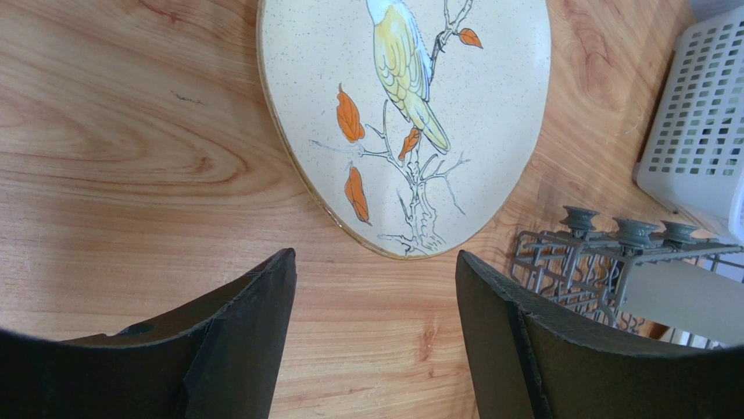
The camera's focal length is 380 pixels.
(1) Hey, can you tell me whether the gripper is to the left of the cream bird plate near x=404, y=80? (yes/no)
Solution: Yes.
(2) If the gripper wants to steer clear of the bird motif, which way should it move laterally?
Solution: Left.
